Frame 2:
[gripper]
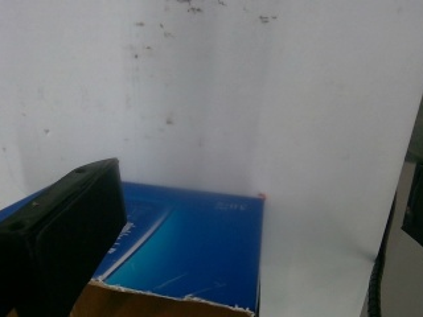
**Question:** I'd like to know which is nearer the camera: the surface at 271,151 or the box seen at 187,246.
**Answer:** box seen at 187,246

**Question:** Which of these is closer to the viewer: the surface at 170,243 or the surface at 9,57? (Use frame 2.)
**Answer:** surface at 170,243

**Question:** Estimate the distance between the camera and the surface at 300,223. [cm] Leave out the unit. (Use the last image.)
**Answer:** 33.3

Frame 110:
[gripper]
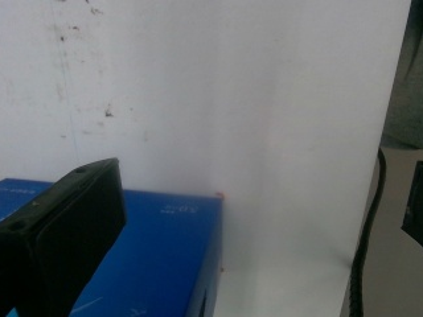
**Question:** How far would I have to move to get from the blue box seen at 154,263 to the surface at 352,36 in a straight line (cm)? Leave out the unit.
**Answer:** 23.5

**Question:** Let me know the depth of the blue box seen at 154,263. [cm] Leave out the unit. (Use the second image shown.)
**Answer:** 20.8

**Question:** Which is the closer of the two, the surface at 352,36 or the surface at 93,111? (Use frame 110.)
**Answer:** surface at 352,36

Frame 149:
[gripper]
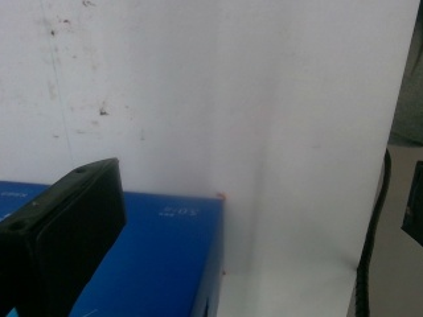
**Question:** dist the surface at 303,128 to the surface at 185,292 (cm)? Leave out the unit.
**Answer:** 16.1

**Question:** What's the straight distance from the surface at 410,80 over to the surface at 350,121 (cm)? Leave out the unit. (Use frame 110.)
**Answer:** 14.2

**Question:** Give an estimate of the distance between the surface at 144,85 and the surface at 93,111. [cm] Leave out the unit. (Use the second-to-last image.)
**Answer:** 6.1

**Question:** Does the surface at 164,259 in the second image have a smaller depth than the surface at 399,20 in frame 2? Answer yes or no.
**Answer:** yes

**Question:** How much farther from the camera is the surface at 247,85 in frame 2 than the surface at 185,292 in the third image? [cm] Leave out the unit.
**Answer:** 11.7

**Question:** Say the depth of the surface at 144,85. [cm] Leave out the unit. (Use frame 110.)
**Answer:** 27.2

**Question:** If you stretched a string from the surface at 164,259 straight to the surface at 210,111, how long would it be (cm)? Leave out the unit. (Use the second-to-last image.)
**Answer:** 13.5

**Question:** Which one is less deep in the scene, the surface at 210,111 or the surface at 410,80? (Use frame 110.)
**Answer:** surface at 210,111

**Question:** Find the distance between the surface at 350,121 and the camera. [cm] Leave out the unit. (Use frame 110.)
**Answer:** 24.8

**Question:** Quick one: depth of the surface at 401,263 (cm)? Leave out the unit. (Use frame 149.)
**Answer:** 101.7

